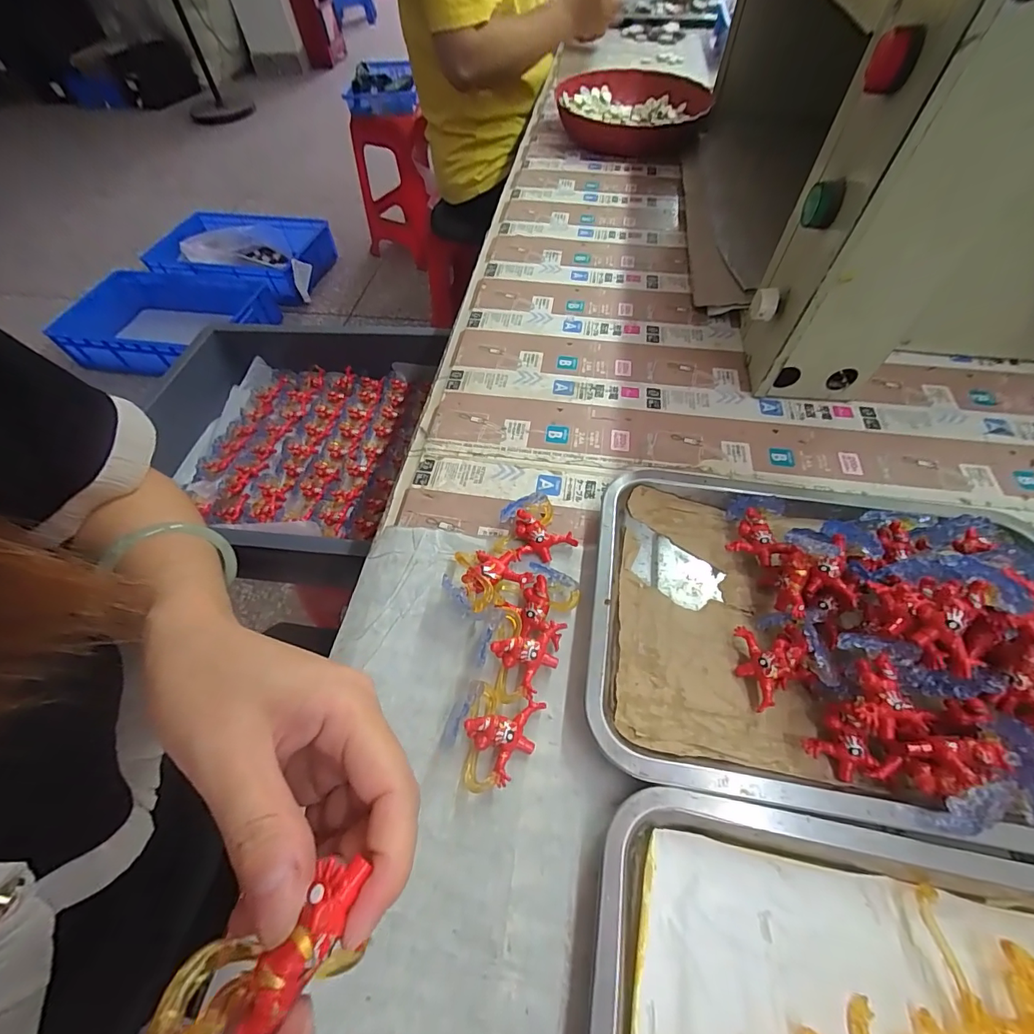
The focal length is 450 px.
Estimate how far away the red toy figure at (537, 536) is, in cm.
33.6
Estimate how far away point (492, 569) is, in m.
0.304
